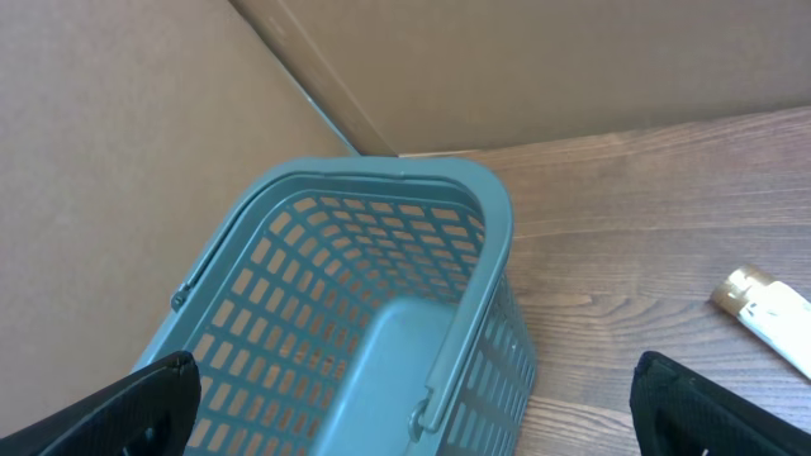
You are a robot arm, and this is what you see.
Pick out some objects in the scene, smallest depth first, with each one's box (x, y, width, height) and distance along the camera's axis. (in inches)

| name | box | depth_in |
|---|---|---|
| white bottle | [712, 265, 99, 115] | 14.0 |
| blue plastic basket | [136, 157, 400, 299] | 21.9 |

